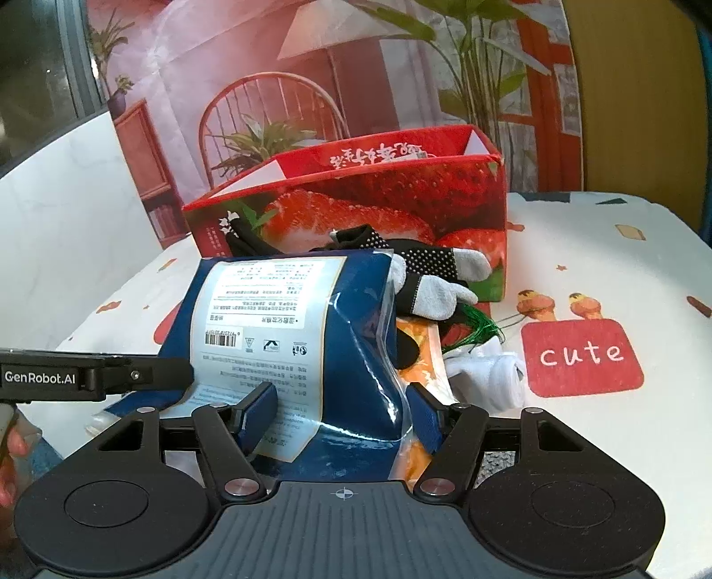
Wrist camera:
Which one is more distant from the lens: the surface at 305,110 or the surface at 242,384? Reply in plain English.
Between the surface at 242,384 and the surface at 305,110, the one that lies farther from the camera is the surface at 305,110.
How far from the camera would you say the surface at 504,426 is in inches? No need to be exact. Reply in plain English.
The surface at 504,426 has a depth from the camera of 3 inches.
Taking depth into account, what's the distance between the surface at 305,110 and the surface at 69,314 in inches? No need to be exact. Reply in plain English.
From the surface at 305,110 to the surface at 69,314 it is 46 inches.
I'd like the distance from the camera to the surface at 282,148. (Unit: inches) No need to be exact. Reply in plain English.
In this image, the depth of the surface at 282,148 is roughly 28 inches.
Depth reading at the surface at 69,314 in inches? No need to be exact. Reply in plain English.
Looking through the camera, the surface at 69,314 is about 40 inches away.
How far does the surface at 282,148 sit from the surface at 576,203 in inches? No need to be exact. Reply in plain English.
The surface at 576,203 and the surface at 282,148 sit about 25 inches from each other.
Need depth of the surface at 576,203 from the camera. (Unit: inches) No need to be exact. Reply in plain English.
Relative to the camera, the surface at 576,203 sits at a depth of 17 inches.
